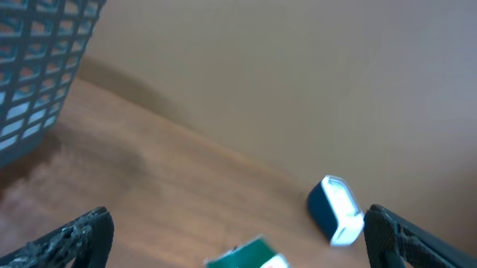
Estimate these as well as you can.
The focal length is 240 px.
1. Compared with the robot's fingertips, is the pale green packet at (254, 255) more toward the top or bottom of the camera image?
bottom
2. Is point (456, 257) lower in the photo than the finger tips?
yes
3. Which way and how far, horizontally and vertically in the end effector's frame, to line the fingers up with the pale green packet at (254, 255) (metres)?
0.023 m to the right / 0.248 m down
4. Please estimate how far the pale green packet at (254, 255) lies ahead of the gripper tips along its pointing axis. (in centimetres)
about 17.2 cm
